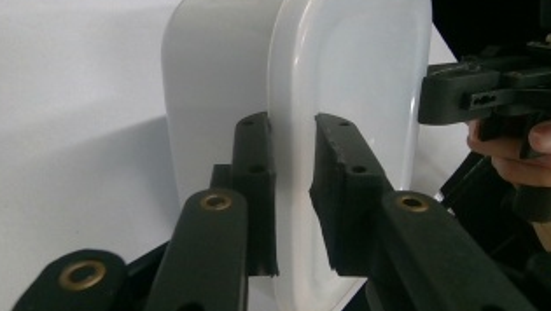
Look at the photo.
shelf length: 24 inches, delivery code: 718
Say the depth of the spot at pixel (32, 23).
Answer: 164 millimeters
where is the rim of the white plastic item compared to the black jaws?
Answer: the rim is between the two black jaws.
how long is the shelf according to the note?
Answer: the shelf is 24 inches long.
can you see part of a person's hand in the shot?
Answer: yes, some fingers are visible at the right side.
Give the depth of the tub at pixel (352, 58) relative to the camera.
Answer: 156 millimeters
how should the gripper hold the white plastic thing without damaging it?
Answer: pinch the rim gently
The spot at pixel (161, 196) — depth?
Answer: 172 millimeters
